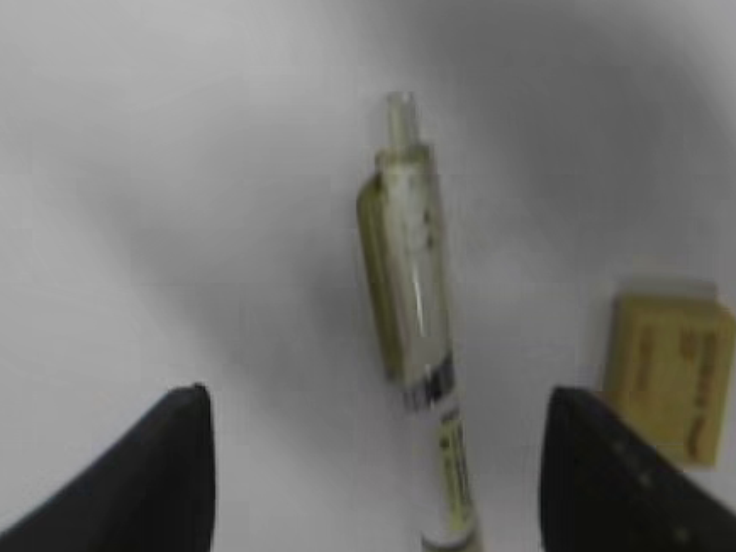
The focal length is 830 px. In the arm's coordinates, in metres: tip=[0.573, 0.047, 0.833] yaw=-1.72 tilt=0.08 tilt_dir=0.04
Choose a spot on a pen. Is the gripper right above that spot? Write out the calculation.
Pen: at (401, 214)
Going straight down, the gripper lands at: (377, 320)
Gap right in the picture ≈ 0.004 m
Gap up in the picture ≈ 0.024 m
Picture right, in the arm's axes = (cos(yaw), sin(yaw)) = (cos(-1.72), sin(-1.72)) = (-0.149, -0.989)
Picture up, in the arm's axes = (-sin(yaw), cos(yaw)) = (0.989, -0.149)
Move = gap right * picture right + gap up * picture up = 0.004 * (-0.149, -0.989) + 0.024 * (0.989, -0.149) = (0.023, -0.008) m
New position = tip + move = (0.573, 0.047) + (0.023, -0.008) = (0.596, 0.039) m
Distance to move = sqrt(0.023^2 + (-0.008)^2) = 0.024 m
Lined up (within 0.02 m)? 0.024 >= 0.02, so no
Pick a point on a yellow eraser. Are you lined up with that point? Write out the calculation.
Yellow eraser: at (672, 344)
Going straight down, the gripper lands at: (377, 320)
Gap right in the picture ≈ 0.060 m
Gap up in the picture ≈ -0.003 m
Picture right, in the arm's axes = (cos(yaw), sin(yaw)) = (cos(-1.72), sin(-1.72)) = (-0.149, -0.989)
Picture up, in the arm's axes = (-sin(yaw), cos(yaw)) = (0.989, -0.149)
Move = gap right * picture right + gap up * picture up = 0.060 * (-0.149, -0.989) + (-0.003) * (0.989, -0.149) = (-0.012, -0.059) m
New position = tip + move = (0.573, 0.047) + (-0.012, -0.059) = (0.561, -0.012) m
Distance to move = sqrt((-0.012)^2 + (-0.059)^2) = 0.060 m
Lined up (within 0.02 m)? 0.060 >= 0.02, so no
